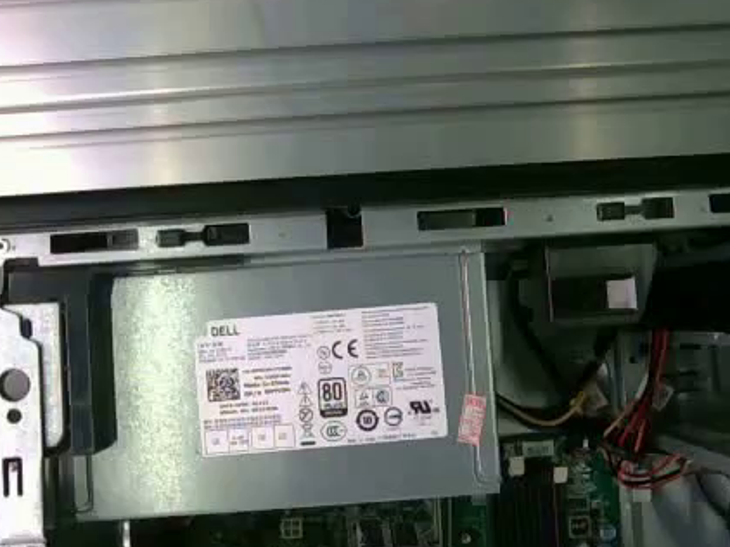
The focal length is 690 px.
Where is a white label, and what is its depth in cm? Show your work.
Position in the image: (341, 376)
Opposite edges: (198, 390), (441, 369)
Size in the image = √((441 − 198)² + (390 − 369)²) = 244 px
True size ≈ 7.7 cm
Distance = focal length × true size ÷ size in the image = 690 × 7.7 ÷ 244 = 21.8 cm
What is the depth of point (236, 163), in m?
0.38
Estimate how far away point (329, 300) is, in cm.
21.7
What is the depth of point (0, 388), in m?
0.20
